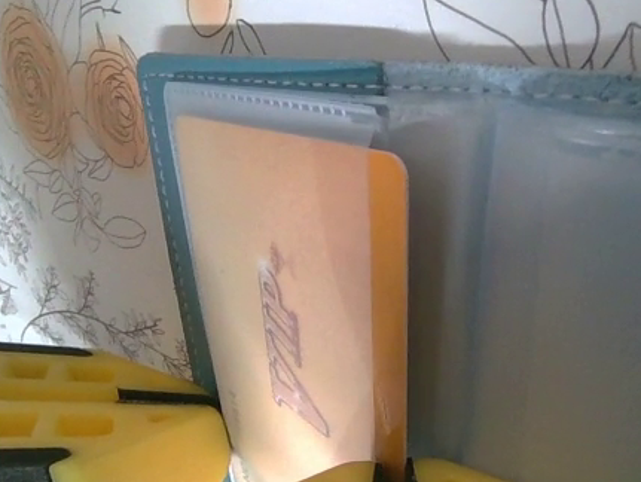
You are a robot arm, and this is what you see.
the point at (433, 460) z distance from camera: 84 millimetres.
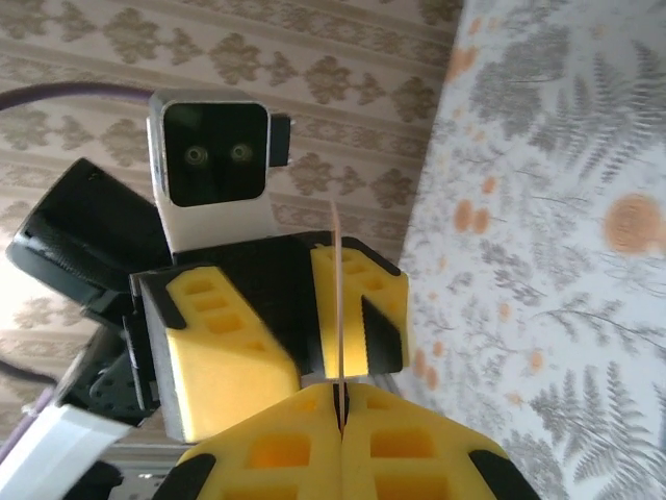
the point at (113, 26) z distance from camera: 530 millimetres.
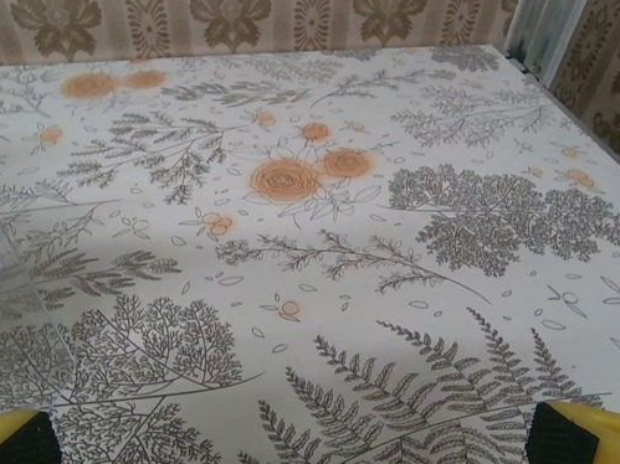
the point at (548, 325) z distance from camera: 219 millimetres.
